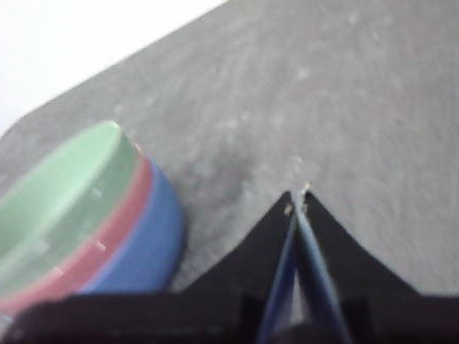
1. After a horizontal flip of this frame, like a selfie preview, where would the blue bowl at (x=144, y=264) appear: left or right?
Right.
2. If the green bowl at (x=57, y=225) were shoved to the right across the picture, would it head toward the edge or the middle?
The middle.
